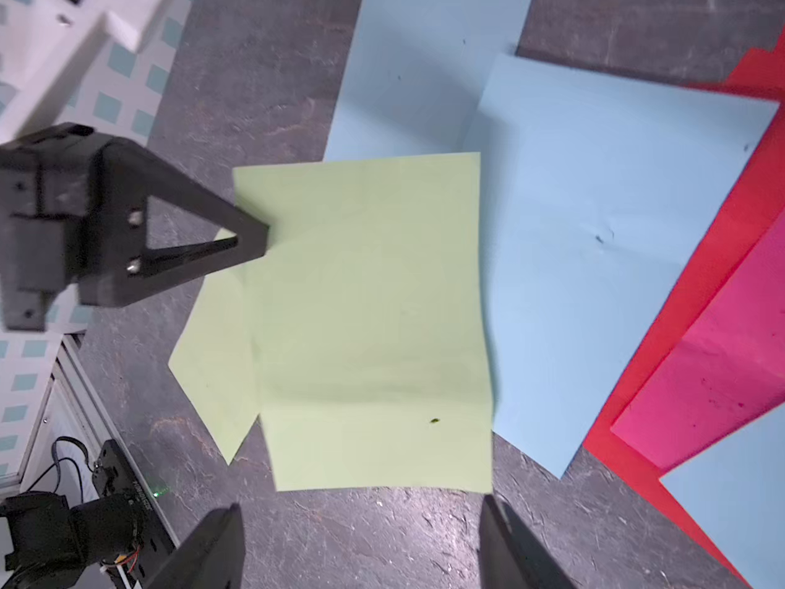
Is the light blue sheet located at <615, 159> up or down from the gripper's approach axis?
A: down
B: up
B
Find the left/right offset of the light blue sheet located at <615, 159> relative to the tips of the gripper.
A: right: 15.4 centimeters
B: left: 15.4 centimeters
A
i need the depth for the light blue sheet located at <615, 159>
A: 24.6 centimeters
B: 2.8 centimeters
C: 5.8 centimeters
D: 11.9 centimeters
A
